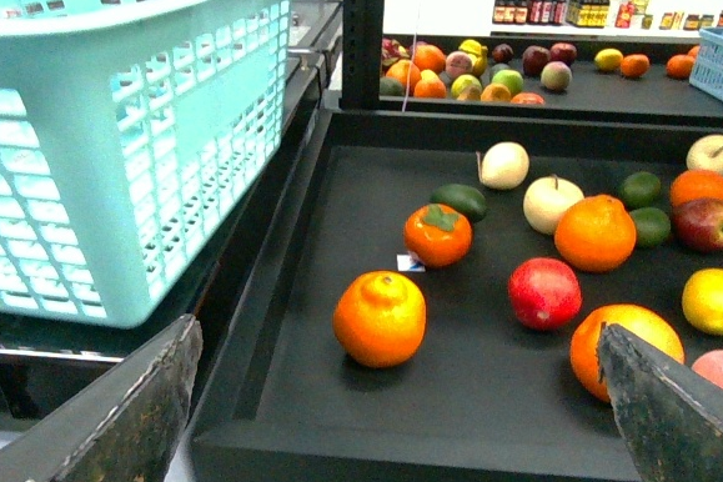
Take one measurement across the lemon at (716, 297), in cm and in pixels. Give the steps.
Actual size ≈ 7.9 cm
Opposite edges: (716, 269), (716, 335)
Size in the image = 335 − 269 = 66 px
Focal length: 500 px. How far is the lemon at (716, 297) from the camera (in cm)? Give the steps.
Depth = focal length × actual size / size in the image = 500 × 7.9 / 66 = 59.8 cm
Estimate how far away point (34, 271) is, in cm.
28.0
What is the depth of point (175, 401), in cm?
8.8
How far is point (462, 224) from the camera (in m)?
0.664
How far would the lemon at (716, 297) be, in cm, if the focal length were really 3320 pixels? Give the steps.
Depth = focal length × actual size / size in the image = 3320 × 7.9 / 66 = 397.4 cm
